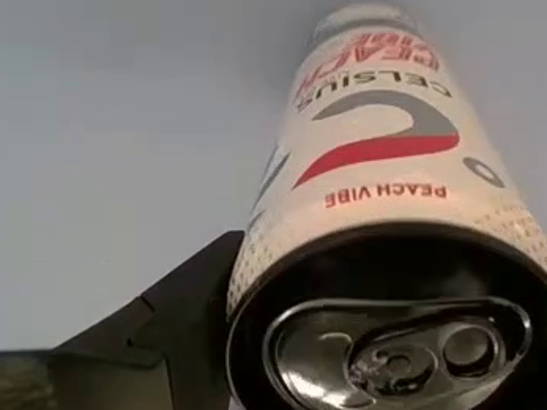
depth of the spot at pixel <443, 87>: 116 millimeters
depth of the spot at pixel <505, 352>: 75 millimeters
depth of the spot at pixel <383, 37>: 145 millimeters
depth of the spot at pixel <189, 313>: 74 millimeters
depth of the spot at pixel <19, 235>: 227 millimeters
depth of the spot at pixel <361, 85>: 112 millimeters
